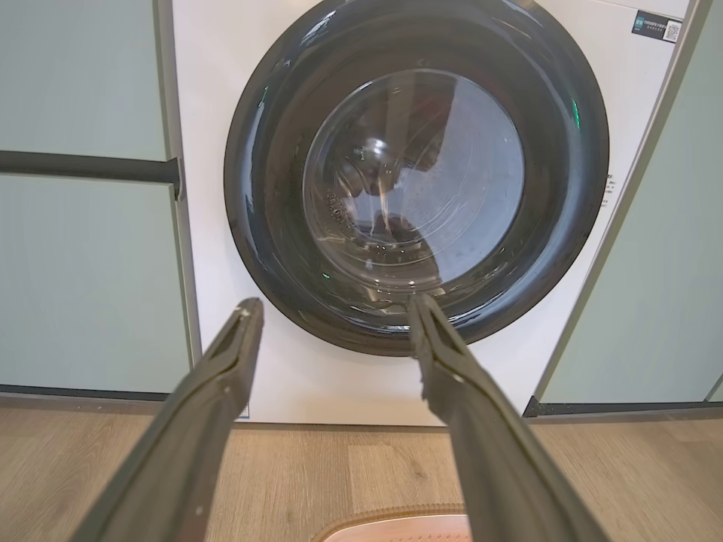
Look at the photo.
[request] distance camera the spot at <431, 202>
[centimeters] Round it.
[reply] It's roughly 53 cm from the lens.
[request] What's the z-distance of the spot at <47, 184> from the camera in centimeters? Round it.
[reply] Estimated at 45 cm.
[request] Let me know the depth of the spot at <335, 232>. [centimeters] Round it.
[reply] 53 cm.
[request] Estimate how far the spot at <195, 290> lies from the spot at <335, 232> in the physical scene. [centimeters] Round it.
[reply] The distance is about 23 cm.
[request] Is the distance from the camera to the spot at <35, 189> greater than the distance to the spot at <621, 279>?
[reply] No.
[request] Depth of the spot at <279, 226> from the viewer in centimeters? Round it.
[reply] 49 cm, roughly.
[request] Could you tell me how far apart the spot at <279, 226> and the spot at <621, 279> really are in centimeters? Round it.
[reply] That's roughly 57 cm.
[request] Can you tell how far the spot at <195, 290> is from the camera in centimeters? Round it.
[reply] Depth: 55 cm.
